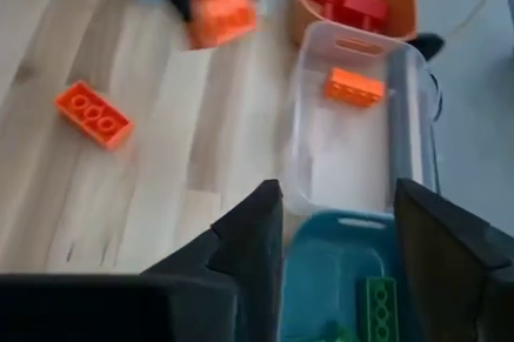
With respect to the green block at 378,324, the fingertips show up on the left side of the frame.
Which way the orange block at 85,107 moves to reach the green block at 378,324, left or right in the image: right.
The teal bin at 344,249 is the target; the vertical direction the orange block at 85,107 needs to travel in the image is down.
Increasing the gripper's distance from the teal bin at 344,249 requires a lateral move to the left.
The vertical direction in the image that takes the gripper toward the green block at 378,324 is down.
